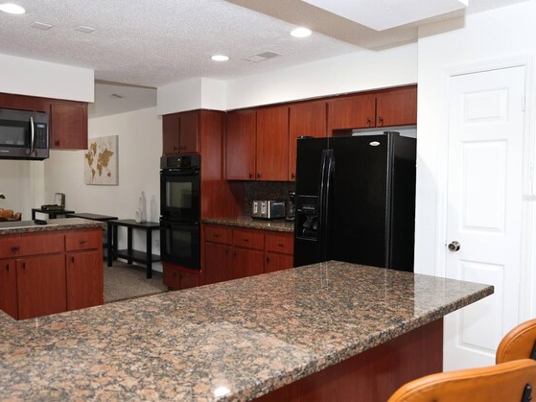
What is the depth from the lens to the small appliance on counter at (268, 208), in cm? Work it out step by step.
Edges: (251, 210), (285, 210)
Real size across the line of sight ≈ 35.9 cm
Size in the image = 285 − 251 = 34 px
Focal length ≈ 460 px
Depth = focal length × real size ÷ size in the image = 460 × 35.9 ÷ 34 = 485.7 cm
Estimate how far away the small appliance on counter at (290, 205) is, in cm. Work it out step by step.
Edges: (292, 190), (290, 221)
Real size across the line of sight ≈ 32.6 cm
Size in the image = √((292 − 290)² + (221 − 190)²) = 31 px
Depth = focal length × real size ÷ size in the image = 460 × 32.6 ÷ 31 = 483.7 cm
